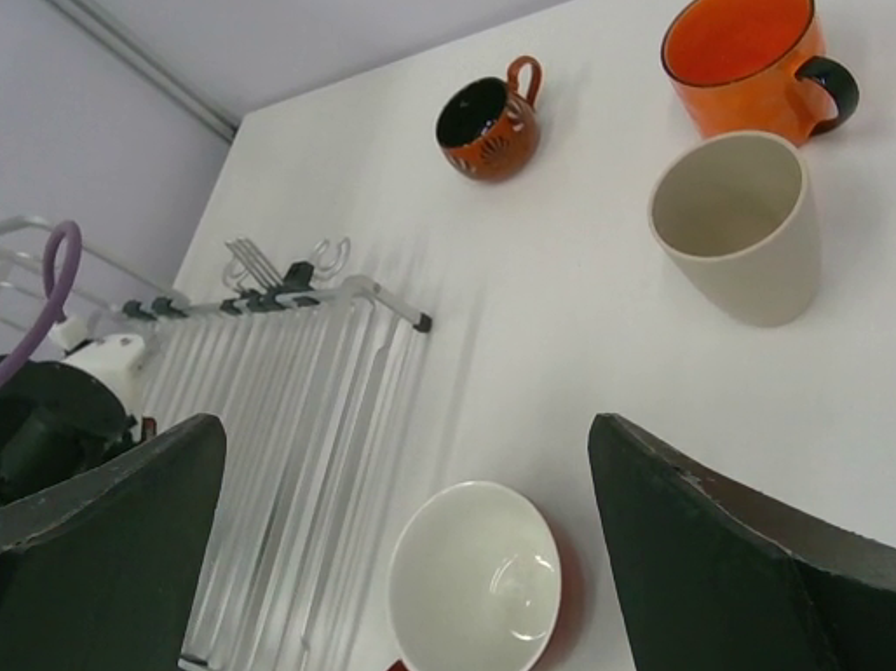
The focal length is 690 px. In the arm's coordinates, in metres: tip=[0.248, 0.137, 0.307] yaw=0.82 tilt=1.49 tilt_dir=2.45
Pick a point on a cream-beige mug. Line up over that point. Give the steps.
Cream-beige mug: at (733, 215)
Going straight down, the gripper lands at: (743, 637)
Error right in the picture ≈ 0.063 m
Error up in the picture ≈ 0.216 m
Picture right, in the arm's axes = (cos(yaw), sin(yaw)) = (cos(0.82), sin(0.82)) = (0.682, 0.731)
Picture up, in the arm's axes = (-sin(yaw), cos(yaw)) = (-0.731, 0.682)
Move = error right × picture right + error up × picture up = 0.063 × (0.682, 0.731) + 0.216 × (-0.731, 0.682) = (-0.115, 0.193) m
Target = tip + move = (0.248, 0.137) + (-0.115, 0.193) = (0.133, 0.330) m
Distance to move = √((-0.115)² + 0.193²) = 0.225 m
Lined up to begin with (within 0.02 m)? 0.225 ≥ 0.02, so no
